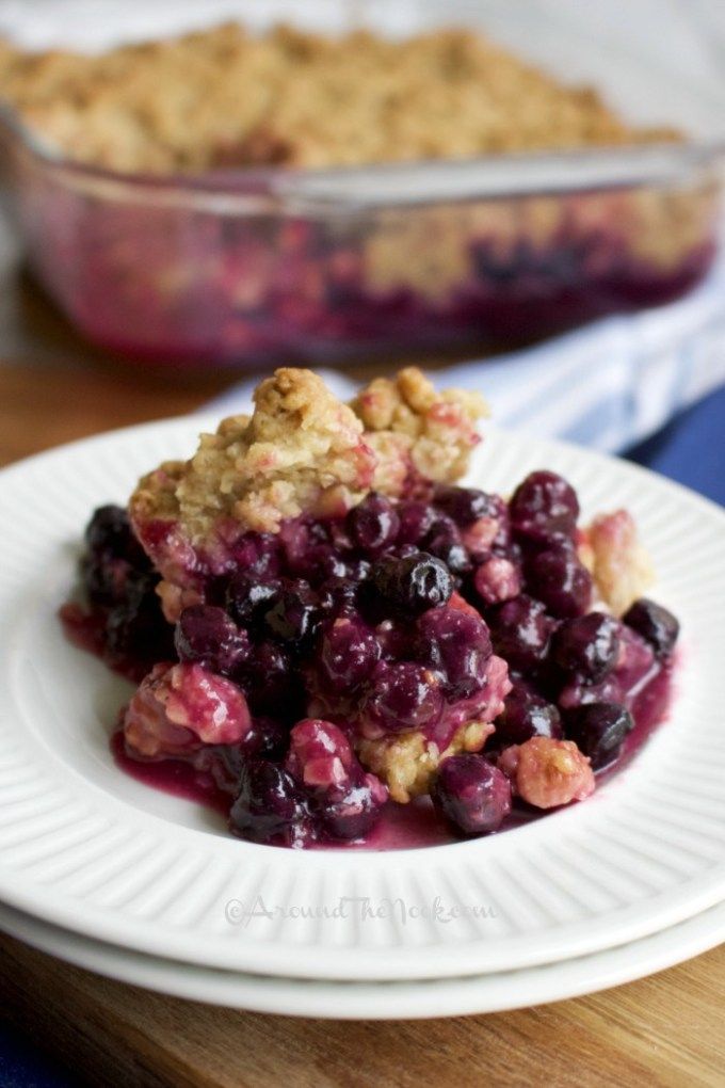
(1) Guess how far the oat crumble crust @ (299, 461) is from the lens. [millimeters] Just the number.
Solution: 373
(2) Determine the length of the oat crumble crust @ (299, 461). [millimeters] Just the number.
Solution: 66
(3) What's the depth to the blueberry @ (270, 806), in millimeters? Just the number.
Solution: 348
